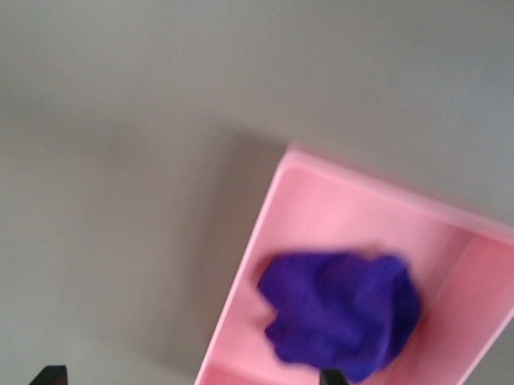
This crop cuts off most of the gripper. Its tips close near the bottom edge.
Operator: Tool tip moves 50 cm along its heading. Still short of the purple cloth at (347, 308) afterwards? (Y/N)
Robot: N
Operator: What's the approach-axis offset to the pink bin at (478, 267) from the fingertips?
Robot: 26.0 cm
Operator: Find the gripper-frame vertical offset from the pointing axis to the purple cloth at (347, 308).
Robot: 6.4 cm down
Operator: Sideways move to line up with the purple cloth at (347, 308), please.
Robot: 14.1 cm right
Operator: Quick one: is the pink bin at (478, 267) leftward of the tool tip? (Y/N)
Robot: N
